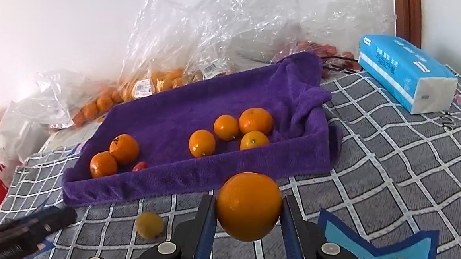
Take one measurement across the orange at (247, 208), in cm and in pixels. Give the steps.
Real size ≈ 3.3 cm
Opposite edges: (241, 241), (255, 172)
Size in pixels = √((255 - 241)² + (241 - 172)²) = 70 px
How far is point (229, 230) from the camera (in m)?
0.107
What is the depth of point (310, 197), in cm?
21.8
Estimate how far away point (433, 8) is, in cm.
38.4
